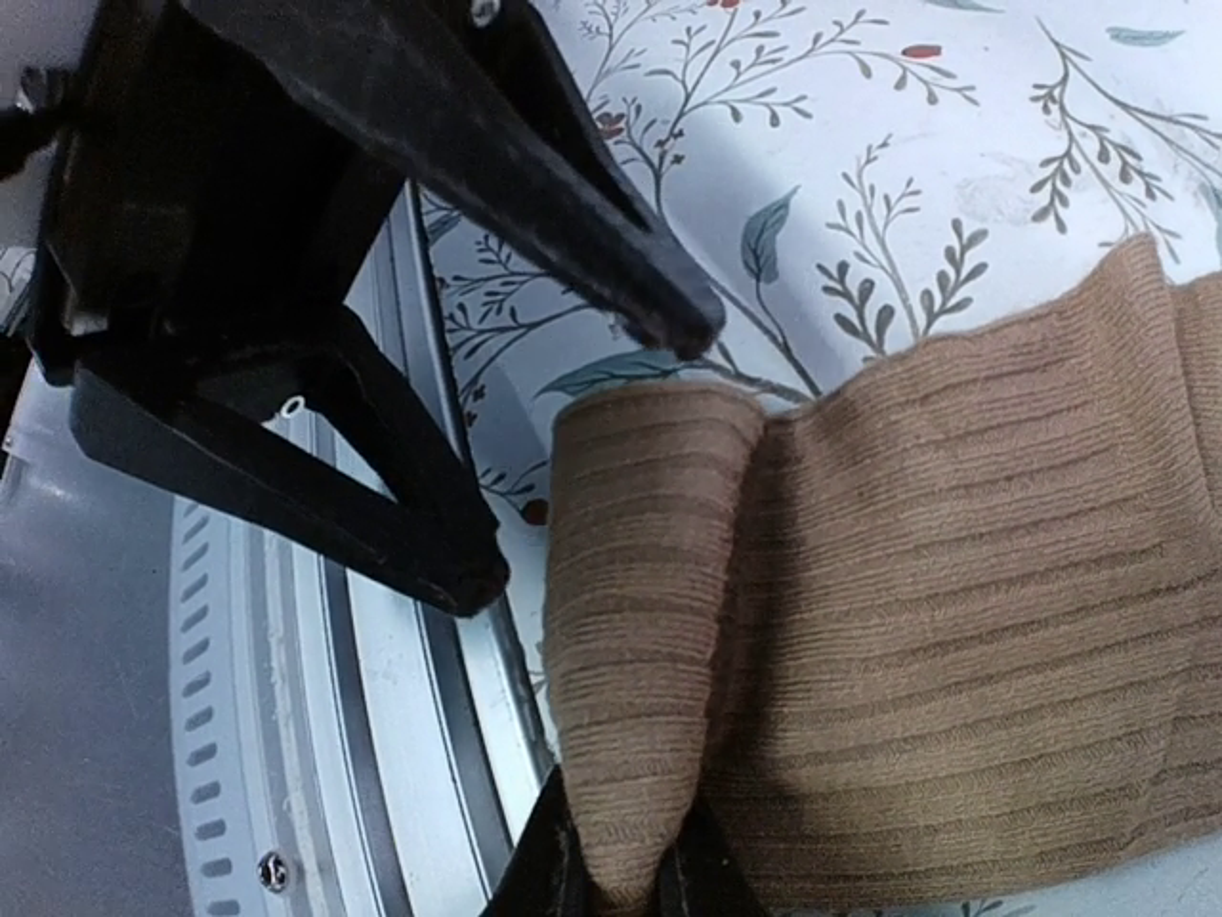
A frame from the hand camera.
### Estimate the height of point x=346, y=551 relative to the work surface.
4.3 cm

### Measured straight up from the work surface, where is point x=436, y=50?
8.2 cm

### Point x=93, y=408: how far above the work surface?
7.7 cm

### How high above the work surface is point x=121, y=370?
7.6 cm

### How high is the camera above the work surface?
10.4 cm

